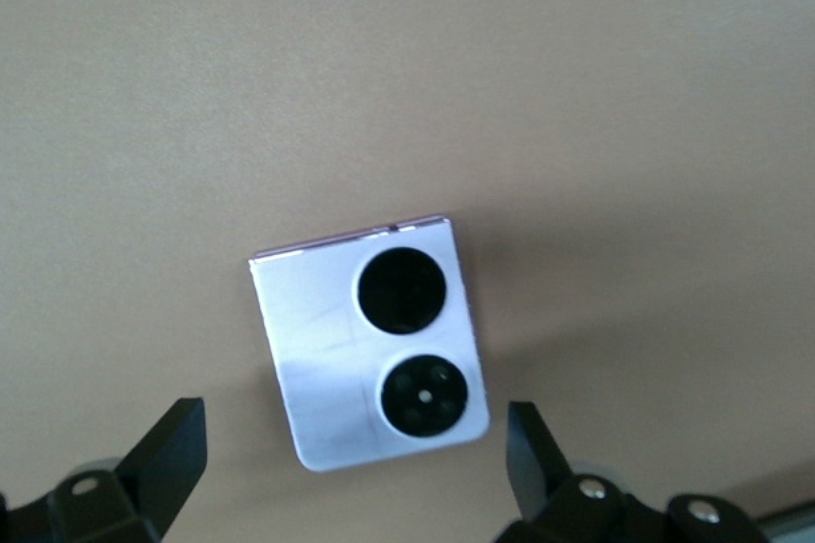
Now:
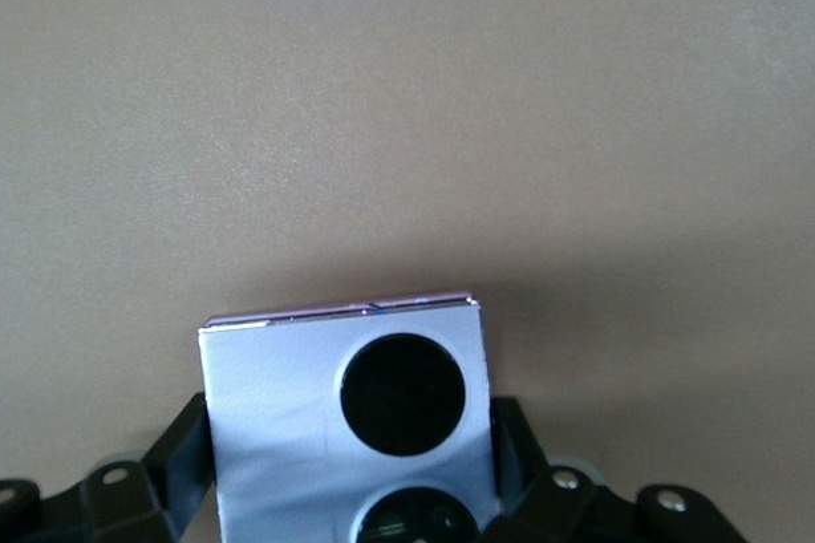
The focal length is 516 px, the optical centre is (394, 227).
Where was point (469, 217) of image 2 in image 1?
[439, 163]
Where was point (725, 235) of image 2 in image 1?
[634, 171]
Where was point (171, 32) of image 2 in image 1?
[205, 26]
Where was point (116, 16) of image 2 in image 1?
[160, 15]
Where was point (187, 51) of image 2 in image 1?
[218, 40]
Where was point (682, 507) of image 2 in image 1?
on the gripper
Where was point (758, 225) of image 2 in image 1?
[659, 162]
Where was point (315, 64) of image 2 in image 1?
[317, 48]
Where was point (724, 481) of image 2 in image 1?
[631, 352]
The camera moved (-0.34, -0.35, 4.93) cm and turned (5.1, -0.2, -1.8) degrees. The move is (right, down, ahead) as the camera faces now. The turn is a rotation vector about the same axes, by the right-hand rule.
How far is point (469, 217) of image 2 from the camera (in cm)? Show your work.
Same point in image 1: (439, 163)
Lens distortion: small
With the camera's turn undone = (439, 163) rotated by (-5.1, 0.2, 1.8) degrees = (442, 211)
Parallax in x = 442 - 469 = -27 px
Pixels from centre = 442 - 394 = 48 px
Depth = (focal length * move right - pixels from centre * move ahead) / parallax = (516 * (-0.34) - 48 * 4.93) / (-27) = (-175.44 - 236.64) / (-27) = -412.08 / (-27) = 15.3 cm
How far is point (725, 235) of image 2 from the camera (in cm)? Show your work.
Same point in image 1: (634, 171)
Lens distortion: small
With the camera's turn undone = (634, 171) rotated by (-5.1, 0.2, 1.8) degrees = (636, 225)
Parallax in x = 636 - 725 = -89 px
Pixels from centre = 636 - 394 = 242 px
Depth = (focal length * move right - pixels from centre * move ahead) / parallax = (516 * (-0.34) - 242 * 4.93) / (-89) = (-175.44 - 1193.06) / (-89) = -1368.5 / (-89) = 15.4 cm
